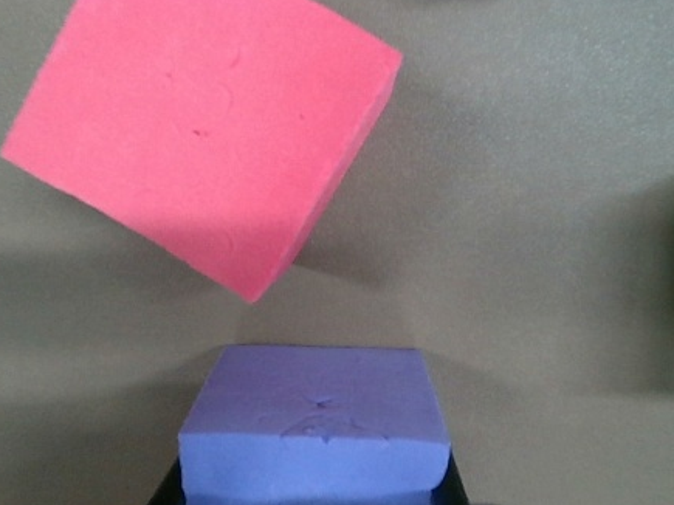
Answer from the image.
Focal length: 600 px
Operator: What is the range offset of the spot at (358, 302) behind the purple block at (315, 460)?
(a) 0.058m
(b) 0.039m
Robot: a
Operator: If I'm looking through this camera, how far away is the spot at (250, 143)?
(a) 0.084m
(b) 0.059m
(c) 0.120m
Robot: c
Operator: For the spot at (663, 163) and the spot at (279, 248), which is farther from the camera?
(a) the spot at (663, 163)
(b) the spot at (279, 248)
Robot: a
Operator: Does the gap between the lens and the spot at (426, 188) exceed 0.1m?
(a) No
(b) Yes
Robot: b
Operator: Can you estimate how far the spot at (566, 140) is from the purple block at (315, 460)?
(a) 0.203m
(b) 0.116m
(c) 0.352m
Robot: b
Operator: Work out how far the spot at (566, 140) is from the camera's viewpoint.
(a) 0.637m
(b) 0.269m
(c) 0.175m
(d) 0.414m
Robot: c
